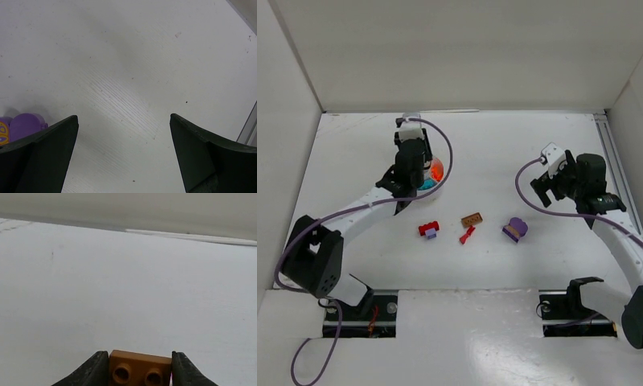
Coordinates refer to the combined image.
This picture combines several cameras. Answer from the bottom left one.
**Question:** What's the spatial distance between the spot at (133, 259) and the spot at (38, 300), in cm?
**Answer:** 15.2 centimeters

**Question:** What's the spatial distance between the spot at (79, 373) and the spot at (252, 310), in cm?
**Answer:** 36.7 centimeters

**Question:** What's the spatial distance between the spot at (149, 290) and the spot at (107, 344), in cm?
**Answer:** 10.4 centimeters

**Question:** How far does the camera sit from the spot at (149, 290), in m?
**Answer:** 0.431 meters

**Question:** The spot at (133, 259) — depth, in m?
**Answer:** 0.464 meters

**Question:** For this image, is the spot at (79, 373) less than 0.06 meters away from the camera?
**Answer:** no

